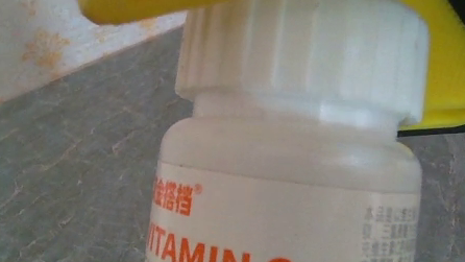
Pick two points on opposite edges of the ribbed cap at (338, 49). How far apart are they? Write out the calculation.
Actual size ~ 3.9 cm
Edges: (185, 32), (426, 59)
Size in pixels = sqrt((426 - 185)**2 + (59 - 32)**2) = 243 px
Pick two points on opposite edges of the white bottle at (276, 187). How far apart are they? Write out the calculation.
Actual size ~ 4.0 cm
Edges: (156, 174), (417, 204)
Size in pixels = sqrt((417 - 156)**2 + (204 - 174)**2) = 263 px
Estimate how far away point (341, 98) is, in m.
0.056
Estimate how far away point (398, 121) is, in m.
0.064
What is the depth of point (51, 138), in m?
0.429
